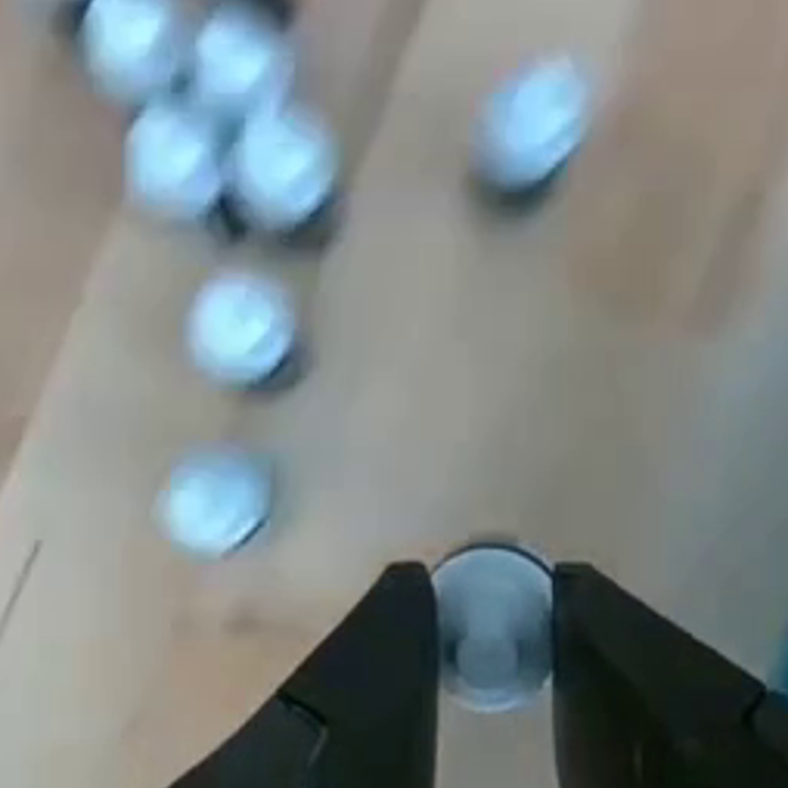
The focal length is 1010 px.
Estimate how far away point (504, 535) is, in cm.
21.3
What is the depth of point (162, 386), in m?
0.216
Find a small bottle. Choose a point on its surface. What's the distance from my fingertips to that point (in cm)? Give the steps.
Where the fingertips would meet: at (511, 624), depth ≈ 10.9 cm
Small bottle: at (215, 501), depth ≈ 17.3 cm
Forward = object depth - fingertip depth = 17.3 - 10.9 = 6.4 cm
Right of the fingertips ≈ -4.4 cm
Down from the fingertips ≈ -1.0 cm
Total distance = √(forward² + right² + down²) = √(6.4² + (-4.4)² + (-1.0)²) = 7.8 cm
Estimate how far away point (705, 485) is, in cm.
21.5
